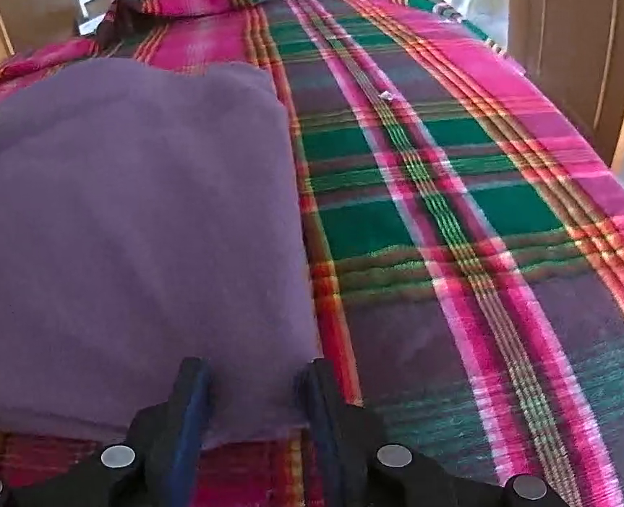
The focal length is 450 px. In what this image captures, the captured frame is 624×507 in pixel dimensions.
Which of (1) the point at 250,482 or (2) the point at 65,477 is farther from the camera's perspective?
(1) the point at 250,482

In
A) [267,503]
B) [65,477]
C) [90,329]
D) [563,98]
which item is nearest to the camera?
[65,477]

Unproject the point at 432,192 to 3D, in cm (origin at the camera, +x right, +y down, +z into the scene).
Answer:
(6.0, -3.0, 21.6)

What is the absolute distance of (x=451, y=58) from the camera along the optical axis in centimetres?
35.5

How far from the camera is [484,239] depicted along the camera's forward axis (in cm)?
18.9

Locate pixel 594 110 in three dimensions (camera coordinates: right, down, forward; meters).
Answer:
(0.891, -0.437, 1.137)

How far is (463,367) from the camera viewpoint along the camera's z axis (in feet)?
0.47

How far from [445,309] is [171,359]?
0.326 ft

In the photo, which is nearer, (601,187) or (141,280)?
(141,280)

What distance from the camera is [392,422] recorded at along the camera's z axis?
132 millimetres

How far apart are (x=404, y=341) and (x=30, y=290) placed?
0.14 m

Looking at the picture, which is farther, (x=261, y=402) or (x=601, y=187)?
(x=601, y=187)

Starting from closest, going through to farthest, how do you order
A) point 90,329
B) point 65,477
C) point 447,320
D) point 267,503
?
1. point 65,477
2. point 267,503
3. point 90,329
4. point 447,320

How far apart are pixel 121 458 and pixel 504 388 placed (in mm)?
119

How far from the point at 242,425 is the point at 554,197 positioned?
0.614 ft

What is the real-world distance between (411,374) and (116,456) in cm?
10.0

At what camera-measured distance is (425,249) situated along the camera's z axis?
18.7 cm

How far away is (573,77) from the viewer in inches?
48.88

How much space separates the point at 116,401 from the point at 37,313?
0.146 feet

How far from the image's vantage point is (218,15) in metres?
0.55

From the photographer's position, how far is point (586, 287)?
0.16m

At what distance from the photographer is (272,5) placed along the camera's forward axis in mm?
558

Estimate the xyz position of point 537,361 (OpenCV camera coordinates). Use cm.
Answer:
(8.1, 3.7, 14.1)
